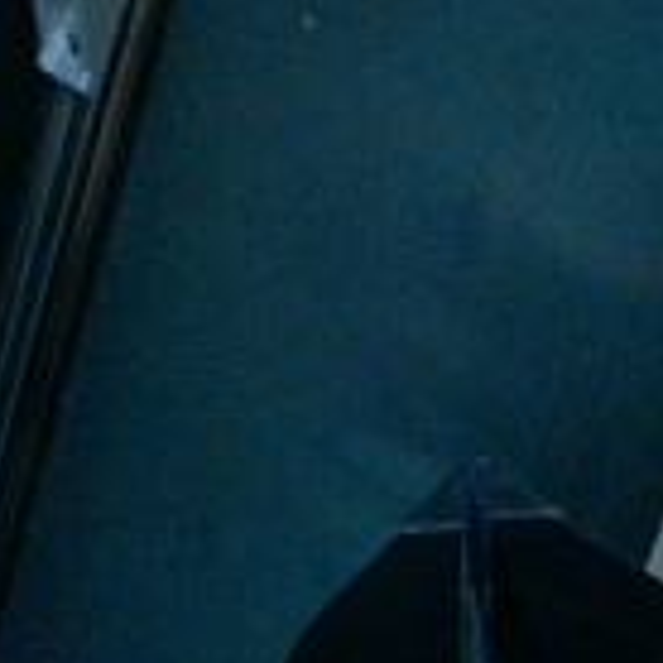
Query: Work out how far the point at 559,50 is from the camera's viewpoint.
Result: About 0.236 metres.
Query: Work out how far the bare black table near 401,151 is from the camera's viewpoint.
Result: About 0.252 metres.
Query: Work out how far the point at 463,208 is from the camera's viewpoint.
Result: About 0.244 metres.
